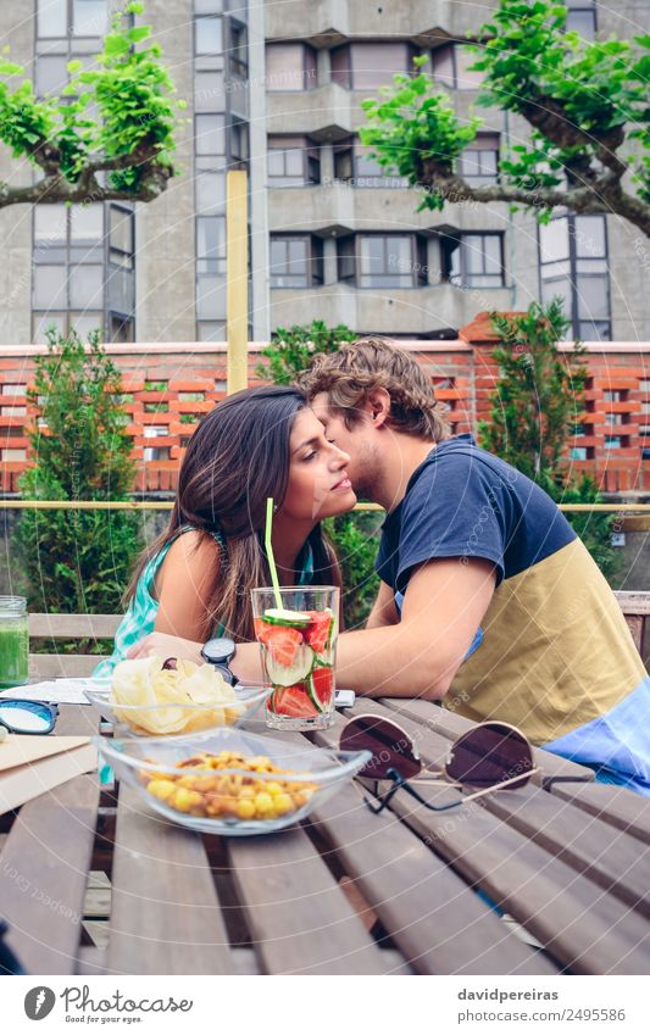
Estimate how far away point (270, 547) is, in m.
0.769
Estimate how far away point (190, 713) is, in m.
0.636
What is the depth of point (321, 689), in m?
0.766
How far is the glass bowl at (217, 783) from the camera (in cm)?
47.3
